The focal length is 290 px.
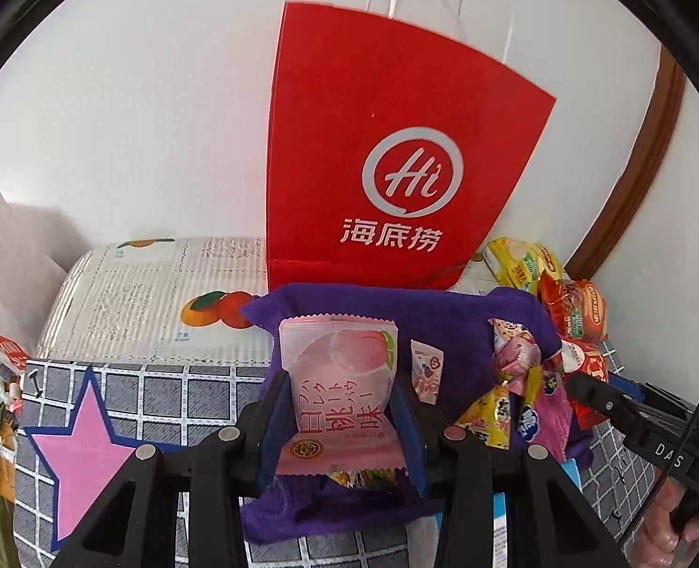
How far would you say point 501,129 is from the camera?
18.5cm

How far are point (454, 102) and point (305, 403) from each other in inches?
8.29

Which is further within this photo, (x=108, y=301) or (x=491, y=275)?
(x=491, y=275)

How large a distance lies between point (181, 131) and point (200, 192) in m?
0.08

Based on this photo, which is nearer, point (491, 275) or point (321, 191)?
point (321, 191)

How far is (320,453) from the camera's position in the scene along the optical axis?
0.323 feet

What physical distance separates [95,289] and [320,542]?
1.148 ft

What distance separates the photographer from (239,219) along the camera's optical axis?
0.34 metres

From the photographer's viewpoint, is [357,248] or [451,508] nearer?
[451,508]

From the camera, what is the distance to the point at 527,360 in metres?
0.23

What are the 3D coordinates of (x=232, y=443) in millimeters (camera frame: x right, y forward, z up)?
(-33, 68, -45)

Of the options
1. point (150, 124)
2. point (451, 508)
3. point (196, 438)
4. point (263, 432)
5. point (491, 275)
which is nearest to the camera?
point (451, 508)

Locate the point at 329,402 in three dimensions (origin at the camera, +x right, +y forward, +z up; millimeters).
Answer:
(-8, 107, -47)

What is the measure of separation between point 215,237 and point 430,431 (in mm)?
349

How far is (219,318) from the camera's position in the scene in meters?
0.26

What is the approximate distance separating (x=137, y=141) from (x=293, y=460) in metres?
0.34

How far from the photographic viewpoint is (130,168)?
24.3 cm

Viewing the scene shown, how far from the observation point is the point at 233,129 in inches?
10.06

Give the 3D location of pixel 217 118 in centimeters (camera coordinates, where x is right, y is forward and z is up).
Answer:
(-13.4, 24.1, 17.6)

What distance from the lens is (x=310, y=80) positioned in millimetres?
147

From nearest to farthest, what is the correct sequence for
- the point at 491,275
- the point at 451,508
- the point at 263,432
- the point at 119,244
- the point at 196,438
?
the point at 451,508 → the point at 263,432 → the point at 196,438 → the point at 119,244 → the point at 491,275

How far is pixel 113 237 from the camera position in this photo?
0.959 ft

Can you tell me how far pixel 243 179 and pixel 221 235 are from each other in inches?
3.34
